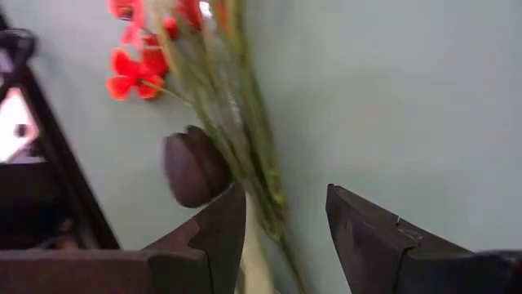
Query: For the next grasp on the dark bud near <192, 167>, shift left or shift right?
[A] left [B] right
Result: [A] left
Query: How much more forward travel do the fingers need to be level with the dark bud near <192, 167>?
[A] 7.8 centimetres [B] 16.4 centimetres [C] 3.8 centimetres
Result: [C] 3.8 centimetres
